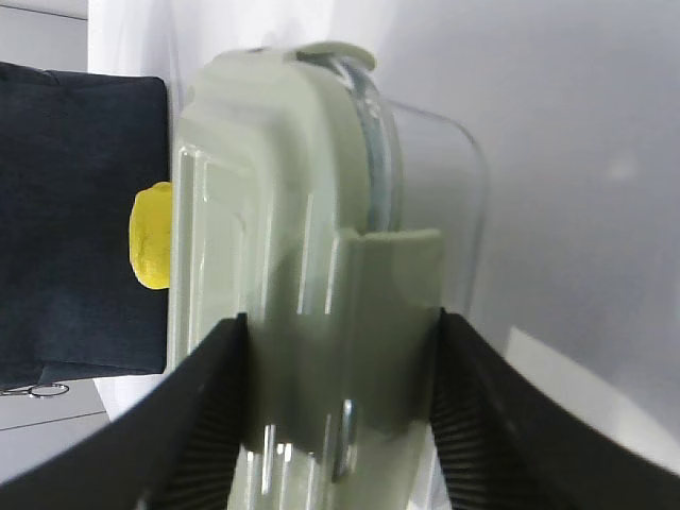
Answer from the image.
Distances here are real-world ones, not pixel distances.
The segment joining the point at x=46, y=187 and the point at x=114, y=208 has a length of 4.3 centimeters.
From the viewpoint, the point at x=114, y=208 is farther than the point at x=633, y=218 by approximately 26.4 centimeters.
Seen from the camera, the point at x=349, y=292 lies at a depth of 8.9 centimeters.
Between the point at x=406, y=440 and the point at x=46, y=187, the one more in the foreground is the point at x=406, y=440.
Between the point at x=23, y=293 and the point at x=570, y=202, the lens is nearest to the point at x=570, y=202.
